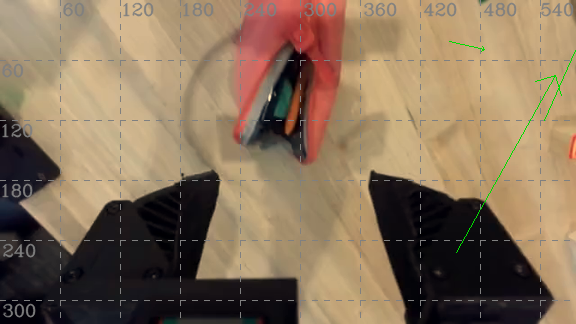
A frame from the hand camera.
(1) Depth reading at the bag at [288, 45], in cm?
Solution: around 26.5 cm
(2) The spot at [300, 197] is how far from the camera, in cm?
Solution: around 40.8 cm
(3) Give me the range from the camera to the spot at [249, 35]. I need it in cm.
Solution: around 27.8 cm
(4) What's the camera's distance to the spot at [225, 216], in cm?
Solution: around 41.3 cm
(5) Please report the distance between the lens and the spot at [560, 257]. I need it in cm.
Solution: around 45.7 cm
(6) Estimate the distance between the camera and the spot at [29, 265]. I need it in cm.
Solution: around 138.6 cm
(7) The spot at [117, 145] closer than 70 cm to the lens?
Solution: yes
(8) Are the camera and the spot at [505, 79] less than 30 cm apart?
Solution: no
